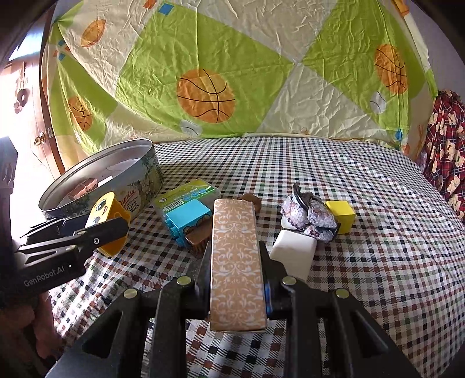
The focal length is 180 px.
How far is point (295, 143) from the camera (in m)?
0.418
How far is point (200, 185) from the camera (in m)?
0.230
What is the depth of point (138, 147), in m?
0.351
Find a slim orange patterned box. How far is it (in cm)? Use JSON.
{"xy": [238, 309], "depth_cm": 6.8}
